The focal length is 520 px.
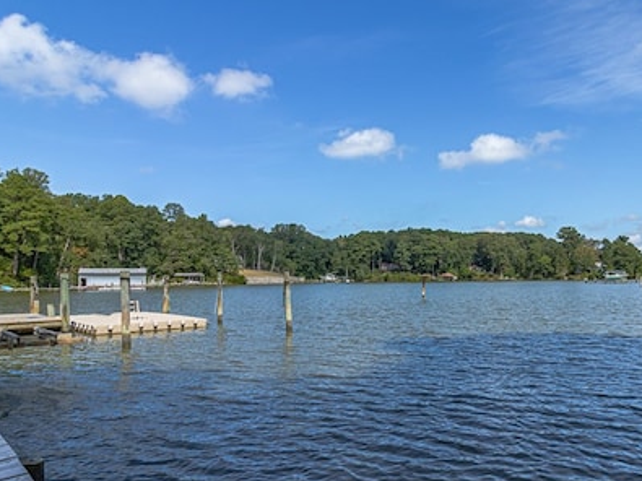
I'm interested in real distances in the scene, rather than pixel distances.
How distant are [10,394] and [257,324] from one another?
60.3ft

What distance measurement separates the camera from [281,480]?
7.25m

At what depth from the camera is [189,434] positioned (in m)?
9.63

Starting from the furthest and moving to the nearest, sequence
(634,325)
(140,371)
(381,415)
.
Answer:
1. (634,325)
2. (140,371)
3. (381,415)

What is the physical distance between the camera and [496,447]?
26.7 feet

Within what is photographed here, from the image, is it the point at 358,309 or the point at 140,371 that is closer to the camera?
the point at 140,371

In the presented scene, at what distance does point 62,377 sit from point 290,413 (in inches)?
323

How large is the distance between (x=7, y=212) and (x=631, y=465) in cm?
7731

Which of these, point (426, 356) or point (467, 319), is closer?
point (426, 356)

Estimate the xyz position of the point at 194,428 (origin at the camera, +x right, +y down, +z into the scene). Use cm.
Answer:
(-241, 365, 1002)

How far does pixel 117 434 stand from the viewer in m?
9.84

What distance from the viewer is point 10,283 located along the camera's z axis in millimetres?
69774

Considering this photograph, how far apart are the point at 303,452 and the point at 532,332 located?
19091 mm

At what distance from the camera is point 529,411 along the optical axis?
1022 centimetres

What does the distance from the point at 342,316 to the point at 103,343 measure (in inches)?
687

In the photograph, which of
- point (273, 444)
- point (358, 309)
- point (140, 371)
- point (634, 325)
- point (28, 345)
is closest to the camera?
point (273, 444)

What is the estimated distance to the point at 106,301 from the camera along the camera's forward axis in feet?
173

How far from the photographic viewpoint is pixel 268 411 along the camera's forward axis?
36.2ft

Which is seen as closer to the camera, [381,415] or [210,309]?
[381,415]

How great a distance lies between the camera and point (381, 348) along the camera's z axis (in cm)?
2001

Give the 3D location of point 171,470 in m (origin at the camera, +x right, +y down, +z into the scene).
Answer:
(-2.25, 3.52, 7.88)

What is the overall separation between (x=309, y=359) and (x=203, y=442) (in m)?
8.69

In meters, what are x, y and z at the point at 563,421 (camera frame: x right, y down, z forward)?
(4.73, 3.55, 9.43)
